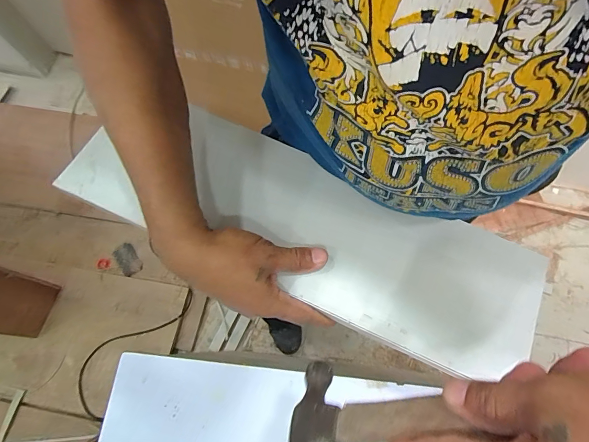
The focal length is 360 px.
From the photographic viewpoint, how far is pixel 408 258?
1.199 ft

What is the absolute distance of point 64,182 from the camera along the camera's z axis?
0.380m

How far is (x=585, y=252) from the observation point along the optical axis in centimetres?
129.5

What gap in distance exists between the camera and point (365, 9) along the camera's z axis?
0.567 ft

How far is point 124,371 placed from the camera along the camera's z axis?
46.9 centimetres

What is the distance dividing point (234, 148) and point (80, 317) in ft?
3.876

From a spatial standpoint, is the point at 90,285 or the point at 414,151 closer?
the point at 414,151

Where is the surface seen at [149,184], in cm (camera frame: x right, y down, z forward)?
(-11.3, -2.9, 29.1)

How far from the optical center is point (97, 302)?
51.21 inches

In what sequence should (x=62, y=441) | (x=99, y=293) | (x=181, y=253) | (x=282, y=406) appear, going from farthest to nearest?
(x=99, y=293), (x=62, y=441), (x=282, y=406), (x=181, y=253)

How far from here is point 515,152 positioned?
0.228m

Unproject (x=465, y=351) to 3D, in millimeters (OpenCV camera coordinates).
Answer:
(160, 122, 328)

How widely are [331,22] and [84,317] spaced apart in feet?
4.555

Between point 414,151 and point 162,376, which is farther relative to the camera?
point 162,376

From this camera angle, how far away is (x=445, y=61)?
0.194 metres

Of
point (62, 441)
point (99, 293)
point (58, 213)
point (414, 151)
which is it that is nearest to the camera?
point (414, 151)

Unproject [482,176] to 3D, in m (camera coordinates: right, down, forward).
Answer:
(0.137, -0.032, 0.255)

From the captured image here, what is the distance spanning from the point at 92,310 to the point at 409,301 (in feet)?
4.147

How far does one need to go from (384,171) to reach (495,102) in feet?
0.307

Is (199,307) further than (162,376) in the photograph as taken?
Yes

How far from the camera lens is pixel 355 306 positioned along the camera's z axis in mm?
343

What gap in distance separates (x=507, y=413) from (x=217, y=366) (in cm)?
37.2

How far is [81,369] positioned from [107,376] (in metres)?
0.089
